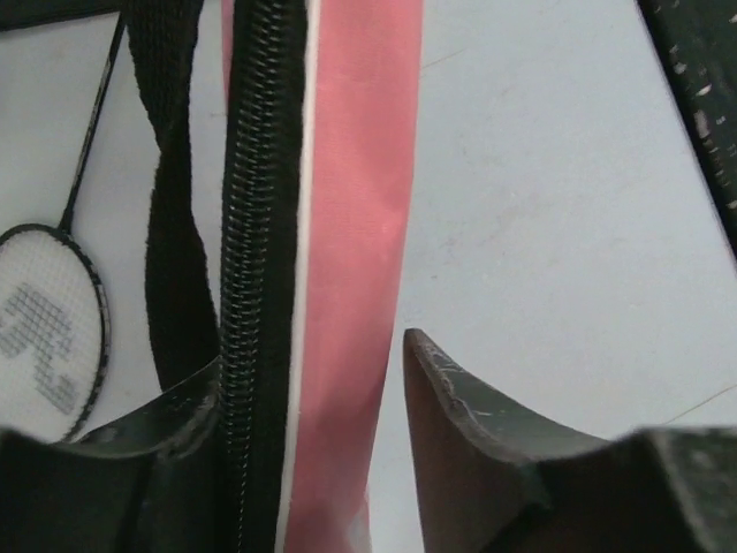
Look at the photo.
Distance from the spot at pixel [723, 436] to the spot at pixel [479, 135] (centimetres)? approx 30.4 cm
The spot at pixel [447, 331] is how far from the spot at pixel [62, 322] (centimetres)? Approximately 36.3 cm.
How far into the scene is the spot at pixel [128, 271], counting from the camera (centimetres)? I'd say 42.6 cm.
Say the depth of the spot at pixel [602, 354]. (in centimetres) 29.6 cm from the camera.
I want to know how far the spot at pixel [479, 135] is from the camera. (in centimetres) Somewhere near 31.8 cm.
